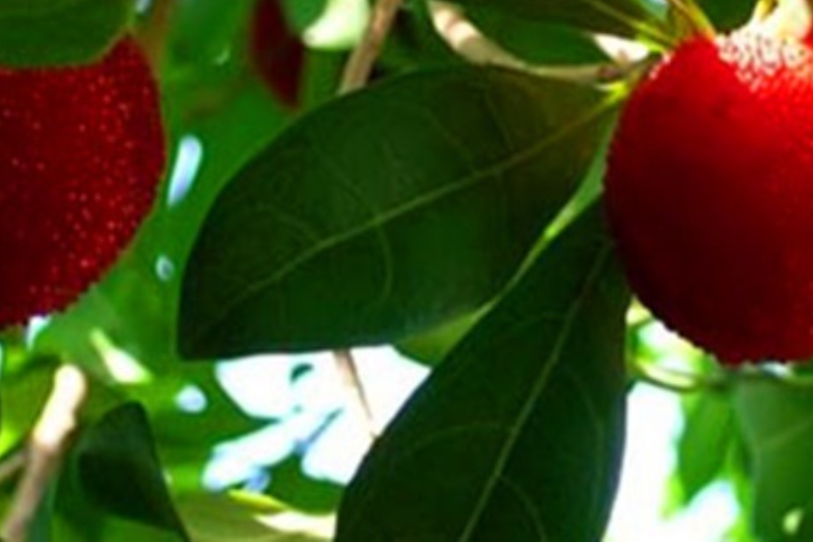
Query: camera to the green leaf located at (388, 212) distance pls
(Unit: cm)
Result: approximately 40.6 centimetres
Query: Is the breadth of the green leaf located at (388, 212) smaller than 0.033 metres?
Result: yep
